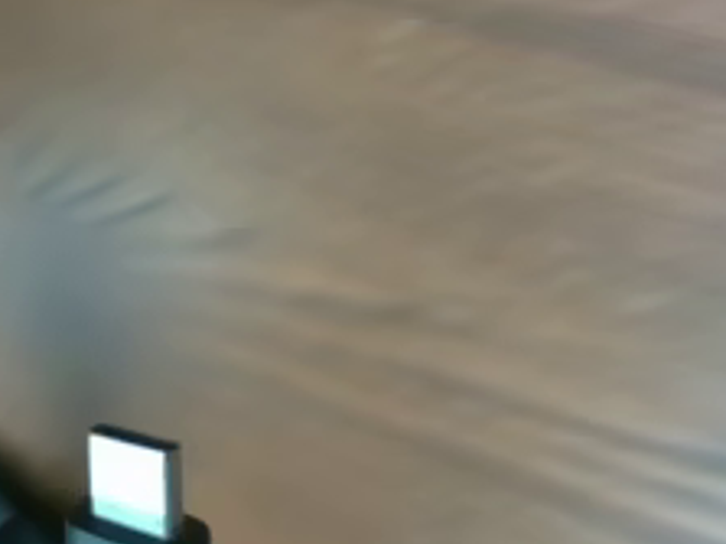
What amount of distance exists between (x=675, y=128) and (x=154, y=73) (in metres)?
0.195

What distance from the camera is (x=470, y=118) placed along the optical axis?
293mm

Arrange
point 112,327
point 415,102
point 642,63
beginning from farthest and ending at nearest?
point 112,327 → point 415,102 → point 642,63

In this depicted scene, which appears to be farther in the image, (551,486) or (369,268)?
(369,268)

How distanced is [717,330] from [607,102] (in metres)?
0.058

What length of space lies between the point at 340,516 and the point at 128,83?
177 mm

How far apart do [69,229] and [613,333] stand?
0.259 meters

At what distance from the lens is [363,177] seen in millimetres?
324

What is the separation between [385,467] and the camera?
351 millimetres

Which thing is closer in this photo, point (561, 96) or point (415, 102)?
point (561, 96)

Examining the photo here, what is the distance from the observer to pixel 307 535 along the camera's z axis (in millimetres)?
390

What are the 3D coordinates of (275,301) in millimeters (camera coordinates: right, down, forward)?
(-31, 10, 368)

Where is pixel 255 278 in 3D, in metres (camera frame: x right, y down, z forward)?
(-0.038, 0.002, 0.372)

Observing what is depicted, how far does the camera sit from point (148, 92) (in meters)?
0.386

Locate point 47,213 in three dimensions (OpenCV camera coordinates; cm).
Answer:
(-14.1, -2.7, 46.3)

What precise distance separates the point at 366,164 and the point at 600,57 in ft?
0.267

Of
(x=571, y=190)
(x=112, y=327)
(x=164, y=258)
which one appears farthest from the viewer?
(x=112, y=327)

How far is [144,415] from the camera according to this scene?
449 mm

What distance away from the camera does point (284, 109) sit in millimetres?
340

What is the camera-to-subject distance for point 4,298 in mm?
517

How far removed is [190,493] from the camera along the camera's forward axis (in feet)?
1.445

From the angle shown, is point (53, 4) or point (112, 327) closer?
point (53, 4)

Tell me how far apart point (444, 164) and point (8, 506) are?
14.06 inches
